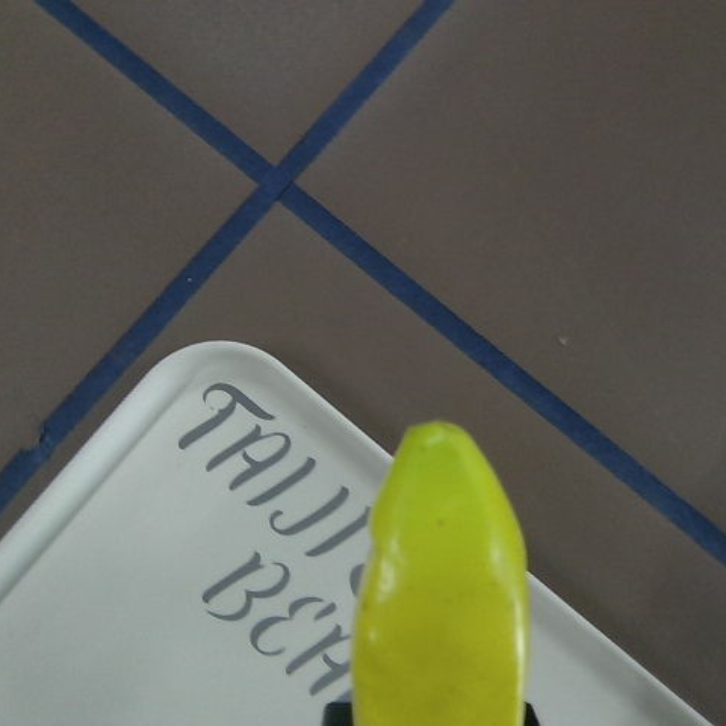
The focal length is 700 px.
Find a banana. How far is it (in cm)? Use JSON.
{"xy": [442, 608], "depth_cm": 12.3}
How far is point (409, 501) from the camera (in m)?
0.13
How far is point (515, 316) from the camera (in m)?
0.28
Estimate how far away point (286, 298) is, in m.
0.28
